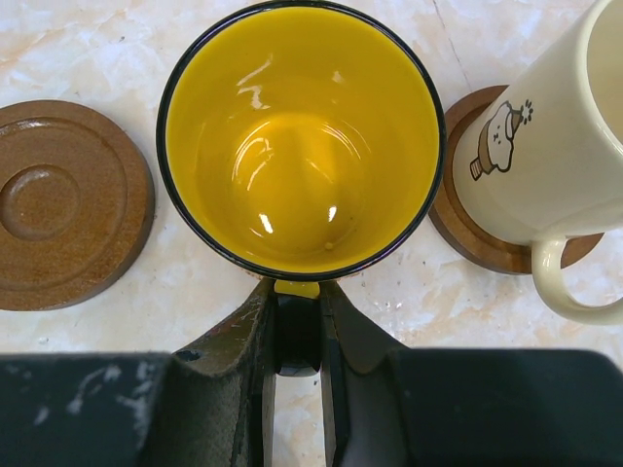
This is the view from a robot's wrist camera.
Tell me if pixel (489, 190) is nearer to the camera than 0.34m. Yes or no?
Yes.
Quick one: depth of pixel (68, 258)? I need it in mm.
It's about 185mm away.
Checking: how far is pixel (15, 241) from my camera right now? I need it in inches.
I'd say 7.3in.
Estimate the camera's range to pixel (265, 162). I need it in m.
Roughly 0.161m.
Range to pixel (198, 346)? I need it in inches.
I'd say 3.3in.
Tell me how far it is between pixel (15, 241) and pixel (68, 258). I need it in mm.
Just about 28mm.
